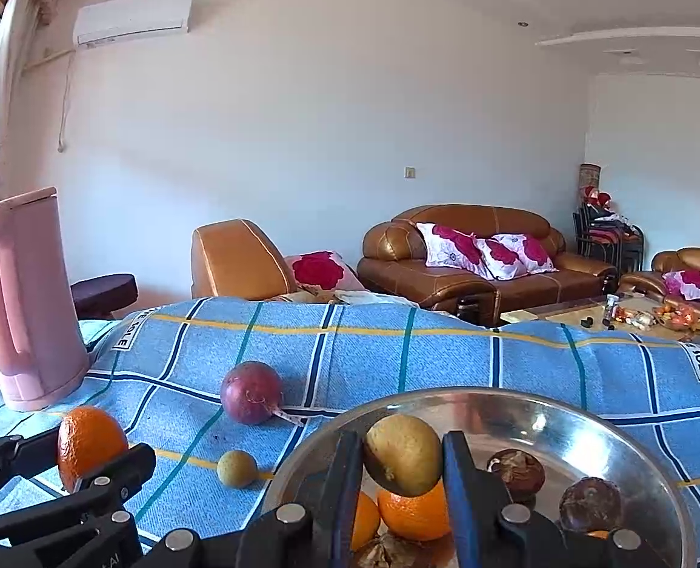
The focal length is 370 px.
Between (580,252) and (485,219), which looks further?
(580,252)

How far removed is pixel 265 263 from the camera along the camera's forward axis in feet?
4.24

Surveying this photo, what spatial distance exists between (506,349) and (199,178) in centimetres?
233.8

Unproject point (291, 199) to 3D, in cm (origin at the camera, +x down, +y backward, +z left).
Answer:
(-58.3, -249.6, 40.3)

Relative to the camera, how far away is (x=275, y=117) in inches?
91.68

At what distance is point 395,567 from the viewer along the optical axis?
5.07 inches

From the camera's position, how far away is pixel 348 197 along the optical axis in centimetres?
266.1

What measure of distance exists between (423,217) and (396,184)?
34.5 centimetres

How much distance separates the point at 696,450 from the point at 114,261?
8.636 ft

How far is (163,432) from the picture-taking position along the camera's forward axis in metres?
0.27

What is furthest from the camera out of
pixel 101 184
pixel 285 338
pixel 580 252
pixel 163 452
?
pixel 580 252

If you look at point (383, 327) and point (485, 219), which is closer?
point (383, 327)

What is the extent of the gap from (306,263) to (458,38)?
2.53m

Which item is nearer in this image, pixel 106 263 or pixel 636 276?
pixel 106 263

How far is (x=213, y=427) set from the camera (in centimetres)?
27.9

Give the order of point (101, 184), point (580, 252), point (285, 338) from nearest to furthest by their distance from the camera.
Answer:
point (285, 338)
point (101, 184)
point (580, 252)

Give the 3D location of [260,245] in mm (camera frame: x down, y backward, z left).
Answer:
(-148, -1358, 331)

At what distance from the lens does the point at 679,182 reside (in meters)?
2.67

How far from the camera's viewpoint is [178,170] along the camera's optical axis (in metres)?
2.14

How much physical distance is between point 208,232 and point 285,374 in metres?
1.24

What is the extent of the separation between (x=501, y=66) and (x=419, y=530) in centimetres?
388.3

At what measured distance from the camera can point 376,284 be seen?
96.57 inches

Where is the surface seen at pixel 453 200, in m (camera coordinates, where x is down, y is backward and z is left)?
(-0.730, -3.026, -0.853)
